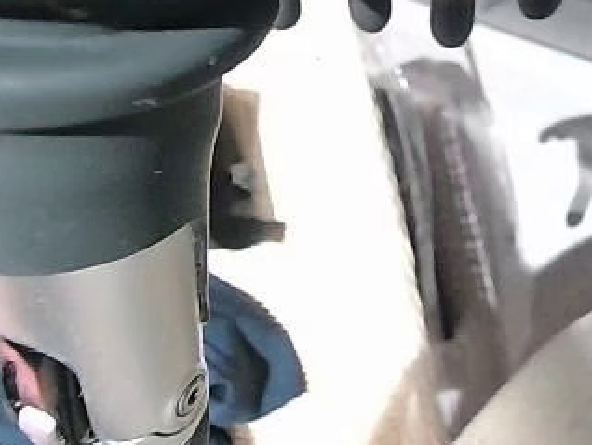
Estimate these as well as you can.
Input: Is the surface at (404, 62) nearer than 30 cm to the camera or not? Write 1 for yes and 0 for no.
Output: 0
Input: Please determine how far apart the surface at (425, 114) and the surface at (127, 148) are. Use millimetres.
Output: 590 mm
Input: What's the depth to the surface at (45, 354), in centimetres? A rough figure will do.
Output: 7 cm
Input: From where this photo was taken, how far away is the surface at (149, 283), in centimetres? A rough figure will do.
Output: 7 cm
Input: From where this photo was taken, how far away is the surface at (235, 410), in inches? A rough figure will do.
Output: 17 in
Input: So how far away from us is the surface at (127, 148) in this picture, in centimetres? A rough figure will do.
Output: 6 cm
